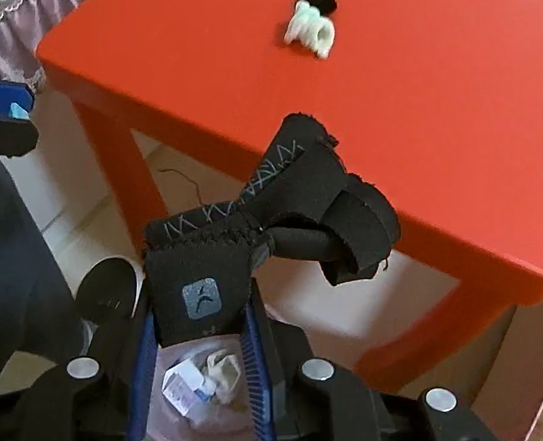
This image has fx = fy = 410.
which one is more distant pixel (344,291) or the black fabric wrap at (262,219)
Of pixel (344,291) and the black fabric wrap at (262,219), the one farther from the camera is pixel (344,291).
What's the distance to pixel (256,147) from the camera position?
The distance between the lens and pixel (256,147) is 0.273 metres.
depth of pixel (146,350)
Seen from the camera, pixel (146,350) lies at a depth of 0.086 metres.
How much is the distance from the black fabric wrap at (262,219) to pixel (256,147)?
The 3D distance between the black fabric wrap at (262,219) and pixel (256,147) comes to 0.164 metres.
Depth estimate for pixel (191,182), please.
From where the picture was taken, pixel (191,182) is about 0.818 metres away.
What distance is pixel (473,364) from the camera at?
As far as I can tell, pixel (473,364) is 0.625 metres from the camera.
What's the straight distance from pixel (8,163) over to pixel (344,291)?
The straight-line distance between pixel (8,163) and pixel (344,291) is 0.591 metres.
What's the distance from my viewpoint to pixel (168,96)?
Looking through the camera, pixel (168,96) is about 0.297 metres away.
